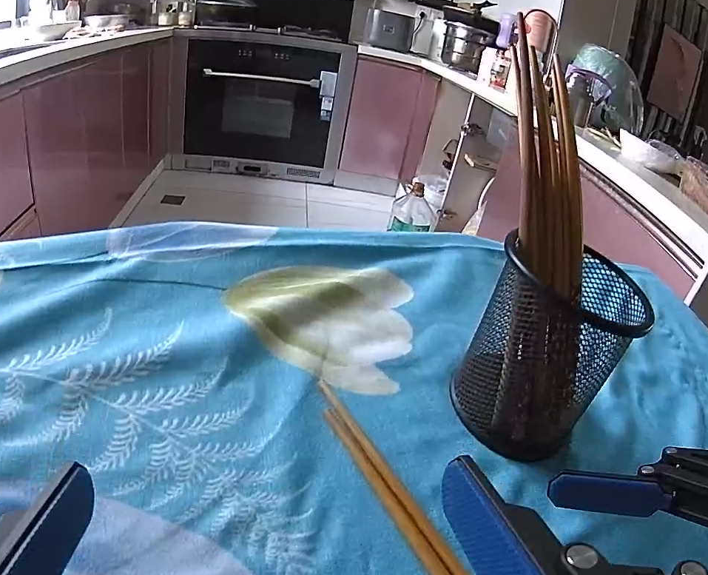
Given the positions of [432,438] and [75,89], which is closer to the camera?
[432,438]

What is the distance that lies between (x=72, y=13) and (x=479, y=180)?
1.957 metres

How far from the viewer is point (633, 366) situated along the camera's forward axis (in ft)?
1.098

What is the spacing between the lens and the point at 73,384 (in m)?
0.194

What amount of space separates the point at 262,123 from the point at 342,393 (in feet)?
7.327

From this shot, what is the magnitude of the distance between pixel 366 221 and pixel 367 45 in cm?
93.9

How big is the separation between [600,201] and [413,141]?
1562 mm

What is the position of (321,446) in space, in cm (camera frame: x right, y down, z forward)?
(-1.4, 7.6, 20.8)

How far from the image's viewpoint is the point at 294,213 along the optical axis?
6.880 ft

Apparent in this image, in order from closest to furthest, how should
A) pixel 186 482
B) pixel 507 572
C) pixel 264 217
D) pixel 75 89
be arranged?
pixel 507 572, pixel 186 482, pixel 75 89, pixel 264 217

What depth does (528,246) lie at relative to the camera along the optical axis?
0.227m

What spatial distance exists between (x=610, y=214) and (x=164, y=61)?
1983 mm

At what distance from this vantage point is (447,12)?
1820 mm

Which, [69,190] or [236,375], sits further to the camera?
[69,190]

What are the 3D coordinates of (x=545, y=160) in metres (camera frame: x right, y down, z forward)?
(0.109, -0.072, 0.234)

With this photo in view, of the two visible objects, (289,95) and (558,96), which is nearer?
(558,96)

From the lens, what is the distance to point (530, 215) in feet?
0.754

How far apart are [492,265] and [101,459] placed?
0.343 meters

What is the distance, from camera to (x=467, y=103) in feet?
5.475

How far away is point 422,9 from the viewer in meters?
2.398

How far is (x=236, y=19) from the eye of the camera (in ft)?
6.670

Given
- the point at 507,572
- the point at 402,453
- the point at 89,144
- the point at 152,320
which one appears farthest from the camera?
the point at 89,144

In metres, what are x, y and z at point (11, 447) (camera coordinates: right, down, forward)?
(-0.154, 0.071, 0.155)
